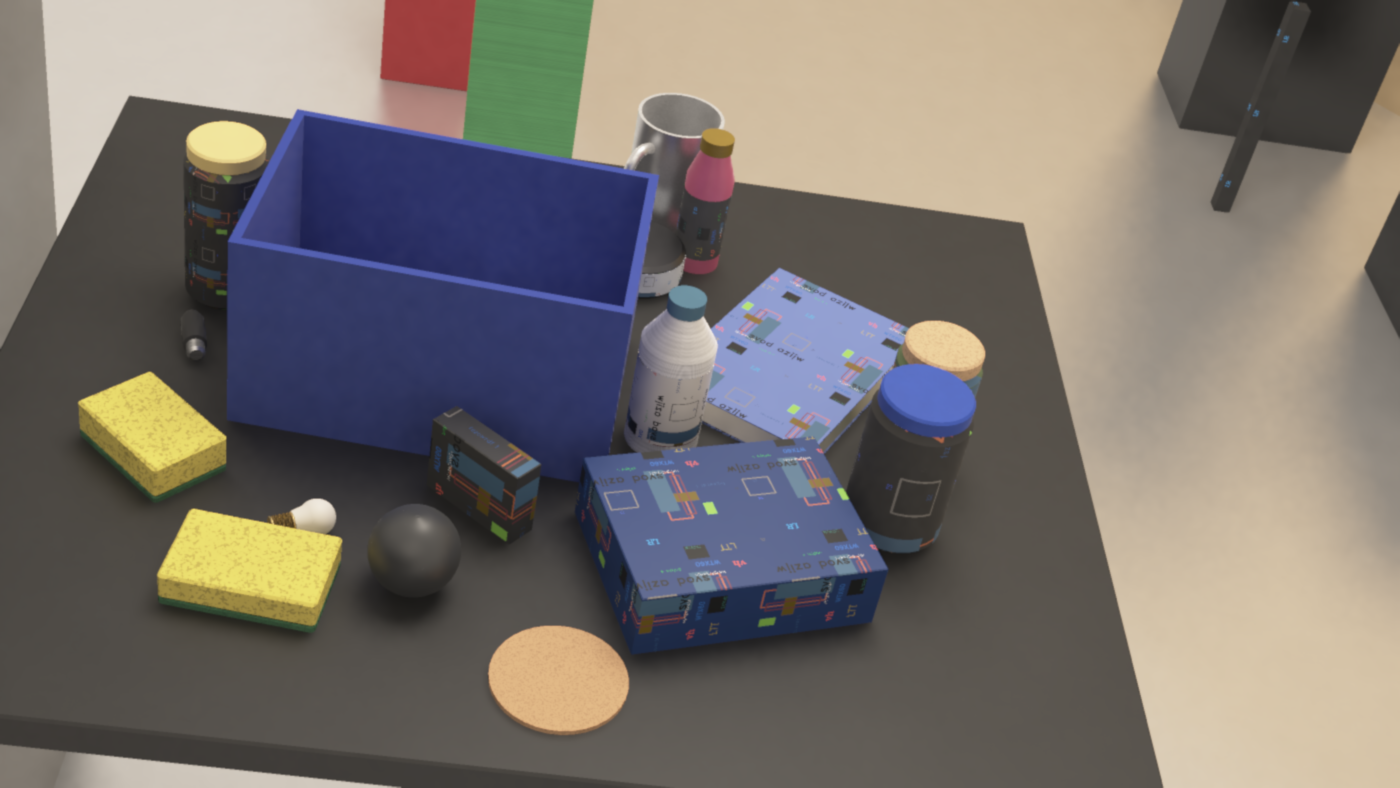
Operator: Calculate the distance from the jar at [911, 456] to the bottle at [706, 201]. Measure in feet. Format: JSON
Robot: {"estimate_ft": 1.3}
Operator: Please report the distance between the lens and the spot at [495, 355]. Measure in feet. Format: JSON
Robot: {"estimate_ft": 4.5}
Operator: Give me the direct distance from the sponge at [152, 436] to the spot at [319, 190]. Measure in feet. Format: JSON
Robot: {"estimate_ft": 0.9}
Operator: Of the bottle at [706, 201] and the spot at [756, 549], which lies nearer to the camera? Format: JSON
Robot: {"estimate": "spot at [756, 549]"}
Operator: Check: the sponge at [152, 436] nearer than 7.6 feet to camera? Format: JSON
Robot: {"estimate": true}
